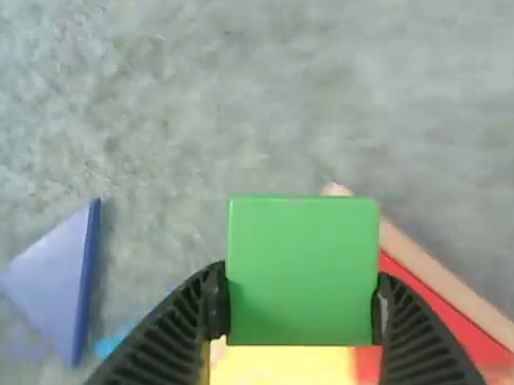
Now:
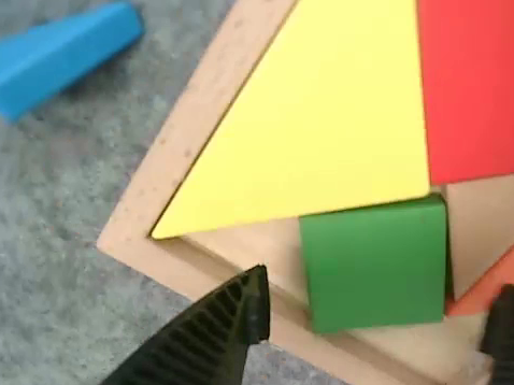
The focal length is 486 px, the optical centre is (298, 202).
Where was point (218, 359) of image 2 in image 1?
on the gripper
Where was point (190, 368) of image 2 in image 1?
on the gripper
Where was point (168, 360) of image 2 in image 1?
on the gripper
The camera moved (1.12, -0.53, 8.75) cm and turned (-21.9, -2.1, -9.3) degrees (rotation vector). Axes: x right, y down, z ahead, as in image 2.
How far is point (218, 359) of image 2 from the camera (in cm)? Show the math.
In image 1: it moves with the camera, so can't triangulate
Depth by eye: about 9.4 cm
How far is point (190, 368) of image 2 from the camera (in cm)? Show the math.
In image 1: it moves with the camera, so can't triangulate
Depth by eye: about 9.2 cm
